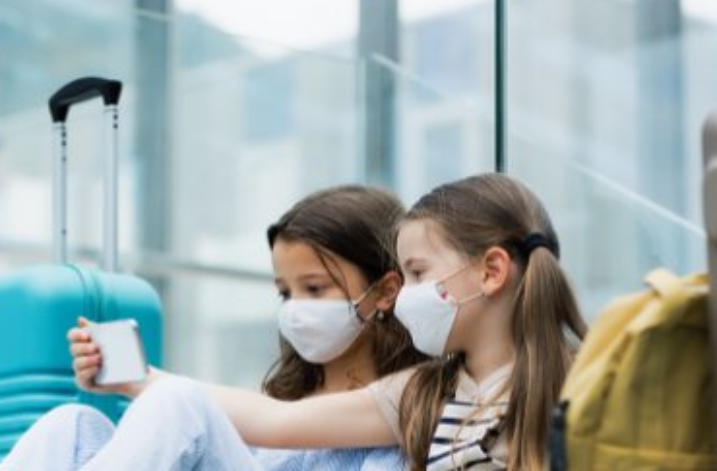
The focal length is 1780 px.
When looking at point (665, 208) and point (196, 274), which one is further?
point (196, 274)

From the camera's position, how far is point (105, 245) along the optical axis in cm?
293

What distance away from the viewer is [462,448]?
2.09 m

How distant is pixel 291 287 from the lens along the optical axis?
7.97 feet

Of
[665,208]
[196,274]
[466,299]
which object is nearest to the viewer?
[466,299]

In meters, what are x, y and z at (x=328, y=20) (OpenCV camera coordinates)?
(-0.07, -0.49, 4.05)

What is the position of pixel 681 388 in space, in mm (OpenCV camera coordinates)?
(317, 150, 1737)

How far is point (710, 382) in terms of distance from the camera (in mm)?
1766

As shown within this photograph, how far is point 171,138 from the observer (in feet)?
13.4

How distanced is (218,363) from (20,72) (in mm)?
766

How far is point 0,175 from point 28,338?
1147 millimetres

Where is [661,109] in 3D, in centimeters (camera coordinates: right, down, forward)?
(49, -20, 286)

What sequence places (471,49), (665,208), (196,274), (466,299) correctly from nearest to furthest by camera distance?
1. (466,299)
2. (665,208)
3. (471,49)
4. (196,274)

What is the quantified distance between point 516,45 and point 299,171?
0.82 meters

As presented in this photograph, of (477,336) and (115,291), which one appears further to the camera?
(115,291)

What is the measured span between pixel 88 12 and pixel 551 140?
4.17 ft

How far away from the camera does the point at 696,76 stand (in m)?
2.83

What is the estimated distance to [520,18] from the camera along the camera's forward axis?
10.2ft

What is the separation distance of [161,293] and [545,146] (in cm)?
138

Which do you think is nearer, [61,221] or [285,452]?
[285,452]

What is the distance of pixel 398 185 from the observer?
346 centimetres

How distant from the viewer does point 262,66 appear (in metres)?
3.89

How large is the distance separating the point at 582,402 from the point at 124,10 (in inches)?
94.6
